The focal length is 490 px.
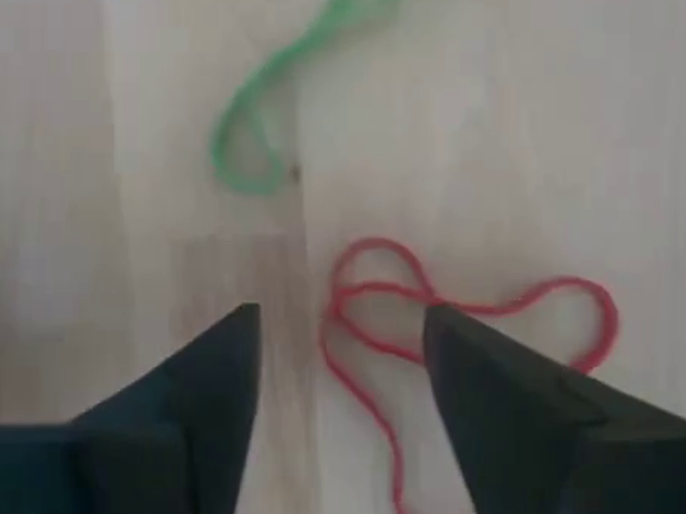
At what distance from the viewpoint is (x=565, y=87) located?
12.2 centimetres

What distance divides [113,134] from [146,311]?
0.148 ft

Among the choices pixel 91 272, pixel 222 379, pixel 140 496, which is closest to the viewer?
pixel 140 496

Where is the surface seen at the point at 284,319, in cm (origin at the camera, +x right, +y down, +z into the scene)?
(-1.5, 1.5, 12.2)

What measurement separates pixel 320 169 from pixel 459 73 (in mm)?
40

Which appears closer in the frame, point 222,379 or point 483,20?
point 222,379

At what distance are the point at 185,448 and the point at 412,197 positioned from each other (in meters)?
0.080

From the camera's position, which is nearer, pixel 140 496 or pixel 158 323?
pixel 140 496

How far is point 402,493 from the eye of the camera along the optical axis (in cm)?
12.7

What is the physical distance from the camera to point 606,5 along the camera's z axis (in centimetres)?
12.1

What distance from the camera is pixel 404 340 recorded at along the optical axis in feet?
0.406

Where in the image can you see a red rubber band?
(474, 308)

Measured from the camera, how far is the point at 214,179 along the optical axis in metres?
0.118

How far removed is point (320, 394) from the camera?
0.406ft

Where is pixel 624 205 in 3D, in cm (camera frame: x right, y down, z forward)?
(6.6, -1.2, 12.5)

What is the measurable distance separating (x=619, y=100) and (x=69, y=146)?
13.3 centimetres

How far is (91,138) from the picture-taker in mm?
116

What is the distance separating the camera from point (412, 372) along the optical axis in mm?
125
